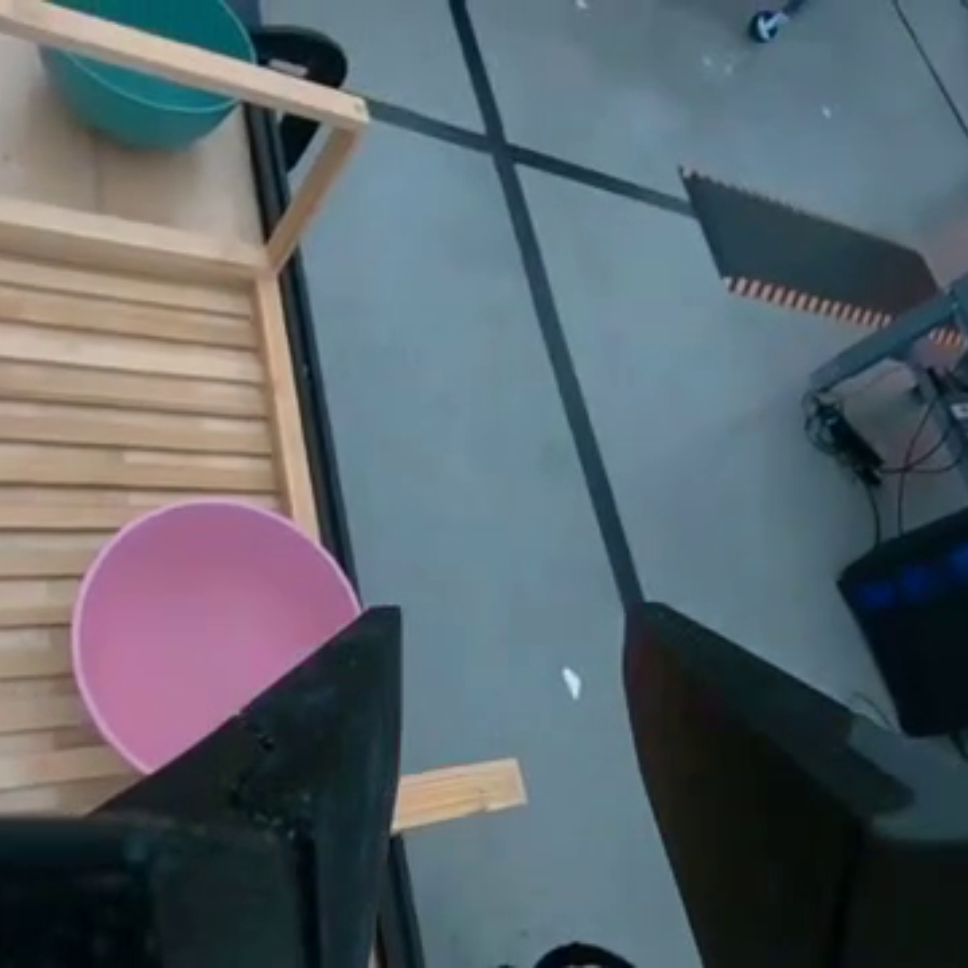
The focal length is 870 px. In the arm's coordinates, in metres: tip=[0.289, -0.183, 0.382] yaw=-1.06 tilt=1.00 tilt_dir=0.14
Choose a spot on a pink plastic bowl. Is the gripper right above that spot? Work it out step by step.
Pink plastic bowl: at (216, 600)
Where the gripper would land: (29, 908)
Offset right in the image ≈ 0.060 m
Offset up in the image ≈ 0.156 m
Image right, in the arm's axes = (cos(yaw), sin(yaw)) = (cos(-1.06), sin(-1.06)) = (0.489, -0.872)
Image up, in the arm's axes = (-sin(yaw), cos(yaw)) = (0.872, 0.489)
Move = offset right × image right + offset up × image up = 0.060 × (0.489, -0.872) + 0.156 × (0.872, 0.489) = (0.165, 0.024) m
New position = tip + move = (0.289, -0.183) + (0.165, 0.024) = (0.454, -0.159) m
Length of the move = √(0.165² + 0.024²) = 0.167 m
Lined up (within 0.02 m)? 0.167 ≥ 0.02, so no
